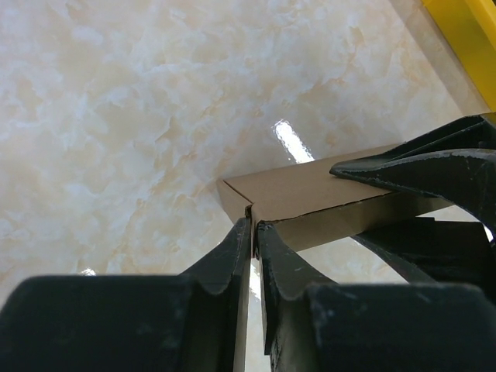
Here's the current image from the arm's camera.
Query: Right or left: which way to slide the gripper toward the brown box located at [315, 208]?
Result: right
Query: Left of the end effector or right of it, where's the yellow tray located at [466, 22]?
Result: right
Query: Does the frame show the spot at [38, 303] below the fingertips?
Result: yes
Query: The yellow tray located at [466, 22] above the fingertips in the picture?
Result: yes
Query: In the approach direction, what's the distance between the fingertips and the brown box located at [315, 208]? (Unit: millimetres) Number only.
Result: 7
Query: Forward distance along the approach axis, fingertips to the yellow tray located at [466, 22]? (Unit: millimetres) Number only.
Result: 233
